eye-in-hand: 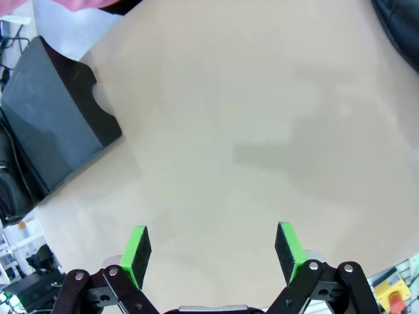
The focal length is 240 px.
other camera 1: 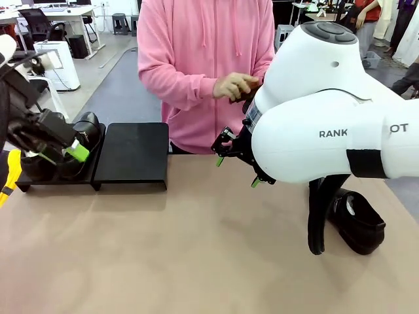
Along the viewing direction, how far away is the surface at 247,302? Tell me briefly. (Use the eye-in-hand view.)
The surface at 247,302 sits about 387 mm away.
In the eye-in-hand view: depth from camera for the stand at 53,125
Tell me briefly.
356 mm or so.
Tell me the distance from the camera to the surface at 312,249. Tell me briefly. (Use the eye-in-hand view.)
It's about 328 mm away.
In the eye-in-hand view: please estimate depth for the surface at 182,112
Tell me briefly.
It's 357 mm away.
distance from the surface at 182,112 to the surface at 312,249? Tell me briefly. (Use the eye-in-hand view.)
About 291 mm.
